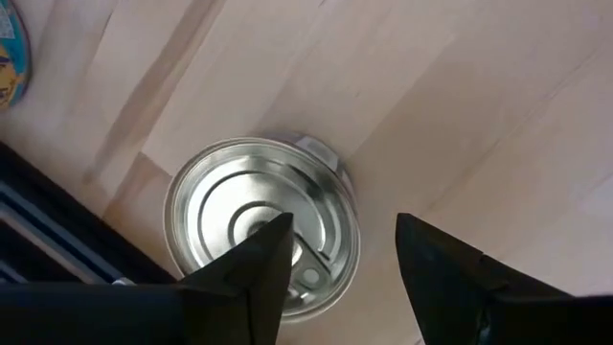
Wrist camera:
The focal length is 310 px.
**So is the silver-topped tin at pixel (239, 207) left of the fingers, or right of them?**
Left.

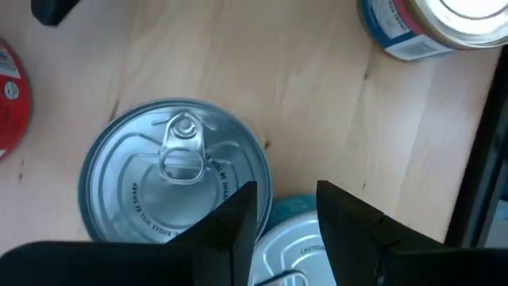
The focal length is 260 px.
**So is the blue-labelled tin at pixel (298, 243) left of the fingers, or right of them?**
Right.

